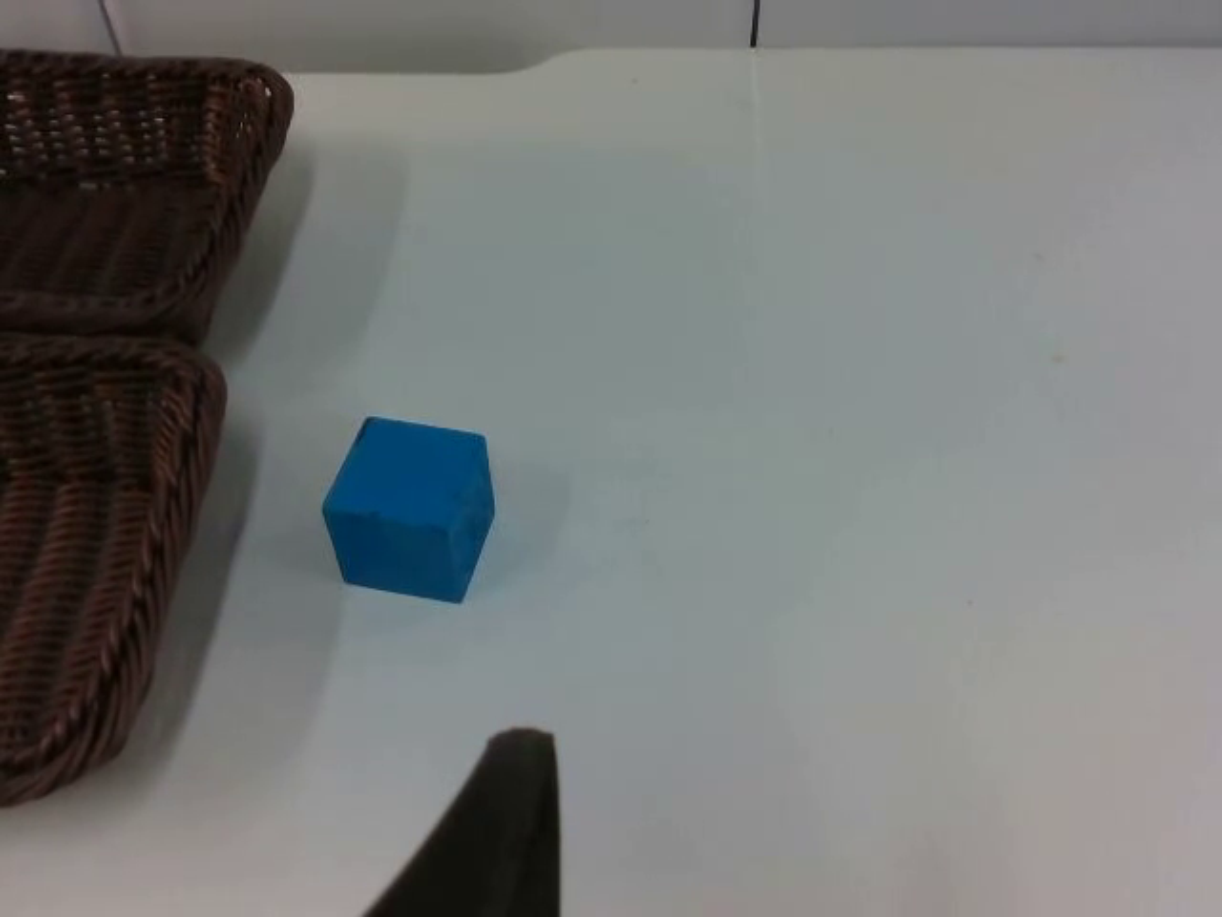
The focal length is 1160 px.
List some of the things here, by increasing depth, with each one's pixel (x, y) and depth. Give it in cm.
1. blue cube: [409, 509], 43.5 cm
2. brown wicker basket: [107, 446], 48.4 cm
3. brown wicker basket: [130, 190], 61.2 cm

